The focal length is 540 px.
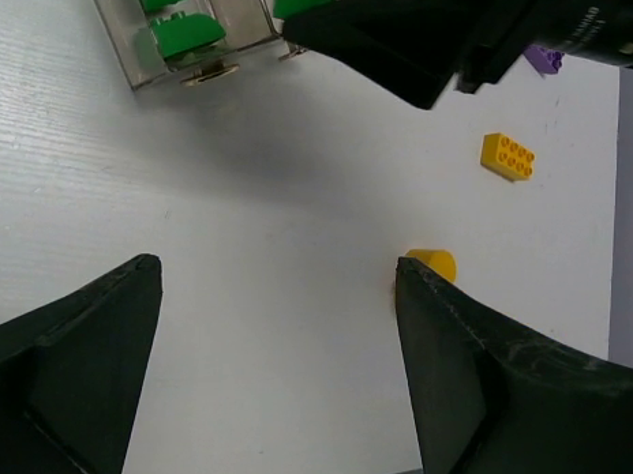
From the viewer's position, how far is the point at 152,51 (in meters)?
0.314

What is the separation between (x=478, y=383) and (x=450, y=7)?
161 mm

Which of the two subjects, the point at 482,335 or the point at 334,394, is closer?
the point at 482,335

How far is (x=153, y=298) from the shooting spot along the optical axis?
0.464 feet

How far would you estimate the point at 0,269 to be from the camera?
295 millimetres

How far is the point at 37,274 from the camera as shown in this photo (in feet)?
1.008

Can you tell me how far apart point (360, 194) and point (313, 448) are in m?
0.212

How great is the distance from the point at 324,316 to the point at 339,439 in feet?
0.345

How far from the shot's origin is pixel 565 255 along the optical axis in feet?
2.205

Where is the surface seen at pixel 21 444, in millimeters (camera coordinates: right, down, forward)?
(-42, 29, 75)

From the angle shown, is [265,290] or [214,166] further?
[265,290]

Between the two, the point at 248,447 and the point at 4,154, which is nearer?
the point at 4,154

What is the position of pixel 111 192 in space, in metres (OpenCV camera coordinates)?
(-0.130, -0.028, 0.332)

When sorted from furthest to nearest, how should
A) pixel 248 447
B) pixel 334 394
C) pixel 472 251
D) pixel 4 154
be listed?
pixel 472 251, pixel 334 394, pixel 248 447, pixel 4 154

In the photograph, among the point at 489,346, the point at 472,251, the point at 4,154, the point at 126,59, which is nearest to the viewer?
the point at 489,346

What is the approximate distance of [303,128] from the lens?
0.423 meters

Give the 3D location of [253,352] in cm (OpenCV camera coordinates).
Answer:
(-4.7, 8.5, 39.9)

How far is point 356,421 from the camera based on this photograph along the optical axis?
0.465 m

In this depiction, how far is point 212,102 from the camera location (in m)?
0.373

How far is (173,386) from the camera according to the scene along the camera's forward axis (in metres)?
0.362

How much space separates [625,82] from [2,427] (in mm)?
899

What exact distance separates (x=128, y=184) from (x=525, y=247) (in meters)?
0.457

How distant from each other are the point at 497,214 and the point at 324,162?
0.795 feet
